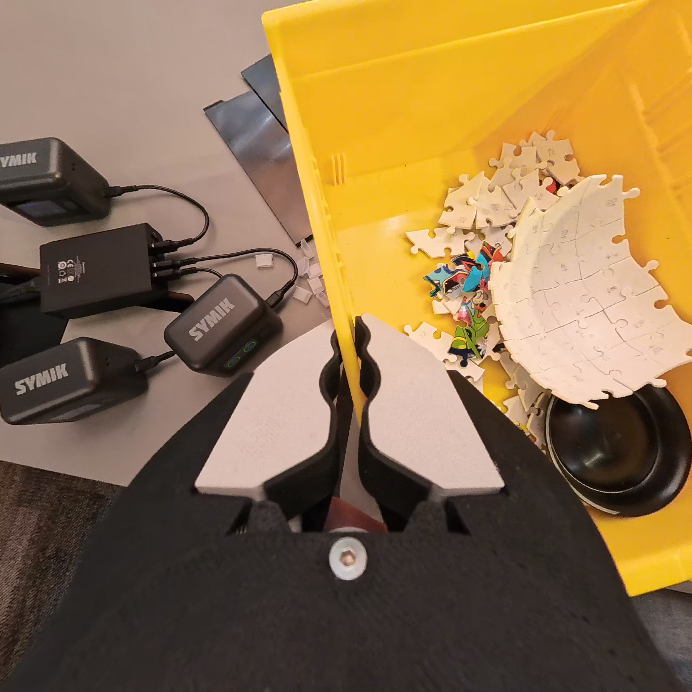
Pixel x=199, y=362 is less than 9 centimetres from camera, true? nope
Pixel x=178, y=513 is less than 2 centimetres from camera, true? nope
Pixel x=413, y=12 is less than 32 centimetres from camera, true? yep
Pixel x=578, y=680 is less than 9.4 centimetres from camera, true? yep
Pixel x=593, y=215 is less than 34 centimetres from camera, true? yep
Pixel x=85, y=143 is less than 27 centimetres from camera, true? nope
